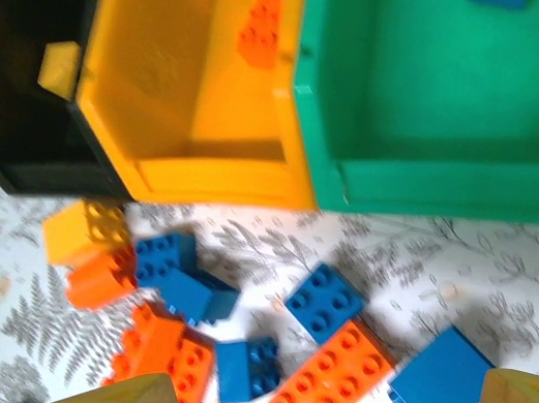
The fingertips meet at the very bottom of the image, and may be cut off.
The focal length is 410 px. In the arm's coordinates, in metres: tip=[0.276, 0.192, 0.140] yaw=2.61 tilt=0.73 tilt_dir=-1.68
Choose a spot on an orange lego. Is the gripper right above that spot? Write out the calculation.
Orange lego: pixel (352, 363)
Where the gripper would land: (411, 352)
Gap right in the picture ≈ -0.027 m
Gap up in the picture ≈ -0.004 m
Picture right, in the arm's axes = (cos(yaw), sin(yaw)) = (cos(2.61), sin(2.61)) = (-0.862, 0.507)
Picture up, in the arm's axes = (-sin(yaw), cos(yaw)) = (-0.507, -0.862)
Move = gap right × picture right + gap up × picture up = -0.027 × (-0.862, 0.507) + (-0.004) × (-0.507, -0.862) = (0.025, -0.010) m
Goal = tip + move = (0.276, 0.192) + (0.025, -0.010) = (0.301, 0.182) m
Distance to move = √(0.025² + (-0.010)²) = 0.027 m
Lined up (within 0.02 m)? 0.027 ≥ 0.02, so no
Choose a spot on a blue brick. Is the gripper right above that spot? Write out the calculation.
Blue brick: pixel (441, 381)
Where the gripper would land: (411, 352)
Gap right in the picture ≈ 0.016 m
Gap up in the picture ≈ -0.010 m
Picture right, in the arm's axes = (cos(yaw), sin(yaw)) = (cos(2.61), sin(2.61)) = (-0.862, 0.507)
Picture up, in the arm's axes = (-sin(yaw), cos(yaw)) = (-0.507, -0.862)
Move = gap right × picture right + gap up × picture up = 0.016 × (-0.862, 0.507) + (-0.010) × (-0.507, -0.862) = (-0.009, 0.017) m
Goal = tip + move = (0.276, 0.192) + (-0.009, 0.017) = (0.267, 0.209) m
Distance to move = √((-0.009)² + 0.017²) = 0.019 m
Lined up (within 0.02 m)? 0.019 < 0.02, so yes
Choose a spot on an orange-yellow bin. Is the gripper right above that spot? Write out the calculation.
Orange-yellow bin: pixel (195, 125)
Where the gripper would land: (411, 352)
Gap right in the picture ≈ -0.135 m
Gap up in the picture ≈ 0.149 m
Picture right, in the arm's axes = (cos(yaw), sin(yaw)) = (cos(2.61), sin(2.61)) = (-0.862, 0.507)
Picture up, in the arm's axes = (-sin(yaw), cos(yaw)) = (-0.507, -0.862)
Move = gap right × picture right + gap up × picture up = -0.135 × (-0.862, 0.507) + 0.149 × (-0.507, -0.862) = (0.041, -0.197) m
Goal = tip + move = (0.276, 0.192) + (0.041, -0.197) = (0.317, -0.005) m
Distance to move = √(0.041² + (-0.197)²) = 0.201 m
Lined up (within 0.02 m)? 0.201 ≥ 0.02, so no
